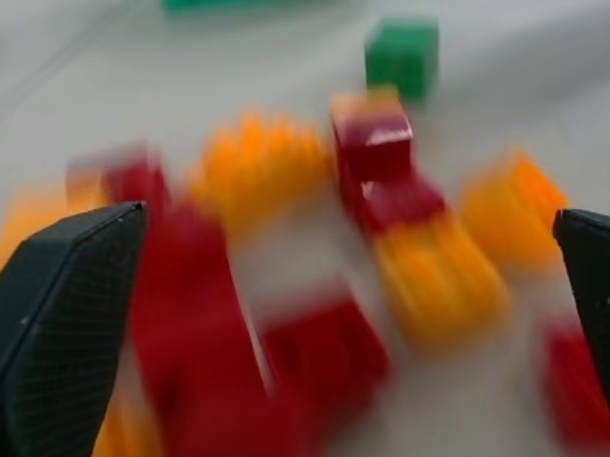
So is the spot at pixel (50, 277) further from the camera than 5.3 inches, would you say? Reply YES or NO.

NO

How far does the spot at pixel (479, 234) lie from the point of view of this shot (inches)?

8.4

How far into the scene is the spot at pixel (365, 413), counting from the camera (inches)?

7.0

